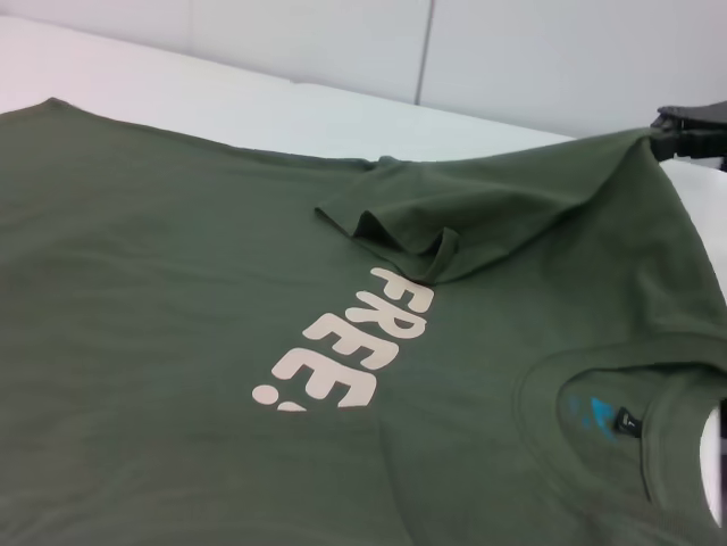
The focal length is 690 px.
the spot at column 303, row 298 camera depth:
46.6 centimetres
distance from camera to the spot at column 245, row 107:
85.6 centimetres
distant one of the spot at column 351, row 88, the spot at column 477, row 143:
The spot at column 351, row 88
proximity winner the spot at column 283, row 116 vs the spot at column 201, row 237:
The spot at column 201, row 237
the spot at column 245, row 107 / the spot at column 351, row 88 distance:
19.7 centimetres
